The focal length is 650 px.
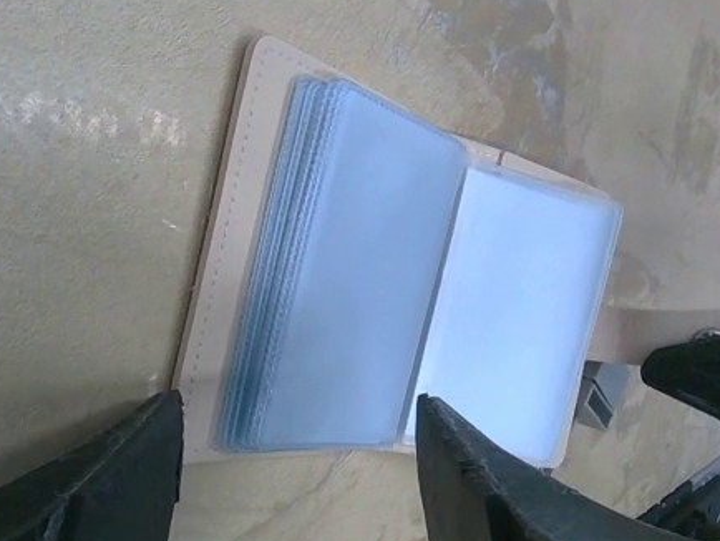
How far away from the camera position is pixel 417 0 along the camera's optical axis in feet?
0.631

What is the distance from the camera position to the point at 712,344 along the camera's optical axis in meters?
0.218

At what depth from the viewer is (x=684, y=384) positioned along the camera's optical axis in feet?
0.740

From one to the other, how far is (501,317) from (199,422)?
4.06 inches

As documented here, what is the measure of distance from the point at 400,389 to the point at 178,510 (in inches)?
2.86

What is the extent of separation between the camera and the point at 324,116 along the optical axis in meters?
0.157

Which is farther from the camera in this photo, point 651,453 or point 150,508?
point 651,453

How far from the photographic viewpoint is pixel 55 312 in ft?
0.424

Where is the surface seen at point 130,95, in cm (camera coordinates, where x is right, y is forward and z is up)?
(-4.8, 13.4, 3.6)

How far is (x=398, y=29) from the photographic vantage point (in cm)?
18.9

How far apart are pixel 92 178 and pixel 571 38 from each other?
0.201 metres

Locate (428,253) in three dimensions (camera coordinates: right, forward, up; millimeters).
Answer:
(20, 195, 5)

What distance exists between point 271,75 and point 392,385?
0.093m

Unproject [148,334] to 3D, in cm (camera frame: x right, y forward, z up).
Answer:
(-4.8, 14.5, -1.5)

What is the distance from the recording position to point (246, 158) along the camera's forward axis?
0.508ft

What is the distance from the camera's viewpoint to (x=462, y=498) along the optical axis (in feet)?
0.321

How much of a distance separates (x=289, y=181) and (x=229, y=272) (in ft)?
0.086

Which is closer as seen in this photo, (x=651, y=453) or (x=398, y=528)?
(x=398, y=528)

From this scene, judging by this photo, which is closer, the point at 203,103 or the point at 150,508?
the point at 150,508

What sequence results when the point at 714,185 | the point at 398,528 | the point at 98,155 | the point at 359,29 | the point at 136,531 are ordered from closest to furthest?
the point at 136,531 < the point at 98,155 < the point at 359,29 < the point at 398,528 < the point at 714,185

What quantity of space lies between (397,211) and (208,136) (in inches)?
2.25

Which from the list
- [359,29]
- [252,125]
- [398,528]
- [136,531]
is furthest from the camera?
[398,528]

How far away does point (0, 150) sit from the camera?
118 millimetres
